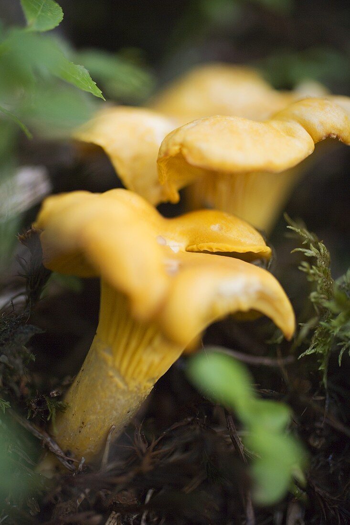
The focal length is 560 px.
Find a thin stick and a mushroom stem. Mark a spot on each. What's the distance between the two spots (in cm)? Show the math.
Thin stick: pixel (45, 440), depth ~ 13.7 cm
Mushroom stem: pixel (112, 376), depth ~ 13.2 cm
Gap in the image plane ~ 2.4 cm
Depth gap = 13.7 - 13.2 = 0.5 cm
Total distance = sqrt(gap in the image plane**2 + depth gap**2) = sqrt(2.4**2 + 0.5**2) = 2.5 cm
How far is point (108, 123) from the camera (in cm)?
16.0
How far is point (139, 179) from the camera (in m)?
0.156
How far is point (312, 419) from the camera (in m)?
0.150
